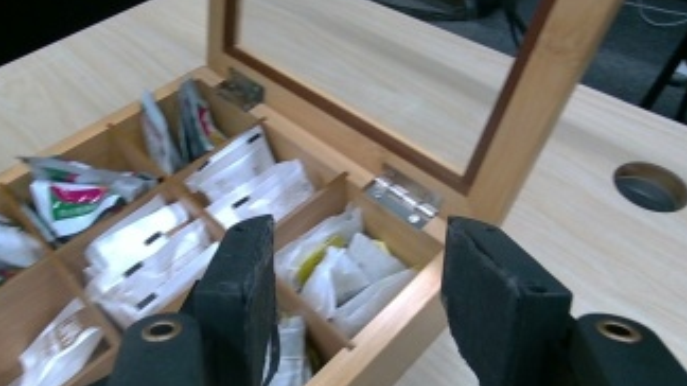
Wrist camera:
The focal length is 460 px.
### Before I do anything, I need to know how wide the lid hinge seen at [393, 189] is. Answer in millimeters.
19

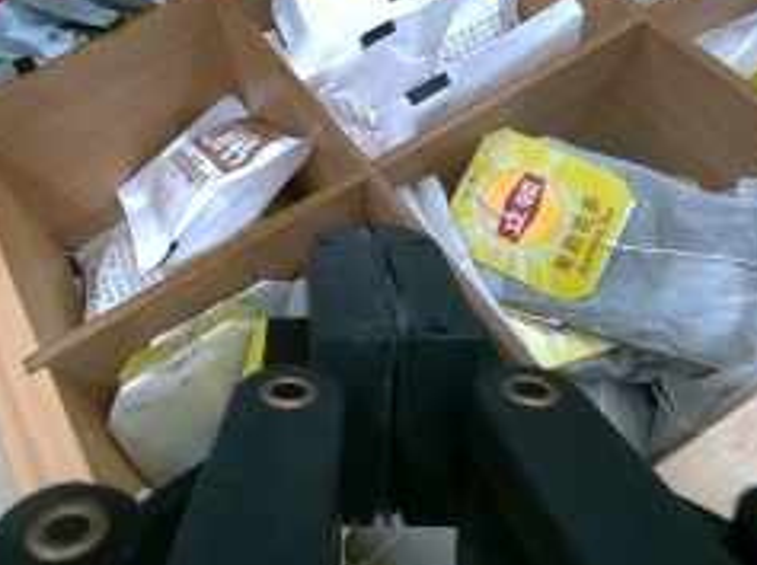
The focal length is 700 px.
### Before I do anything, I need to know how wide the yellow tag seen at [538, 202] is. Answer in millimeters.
31

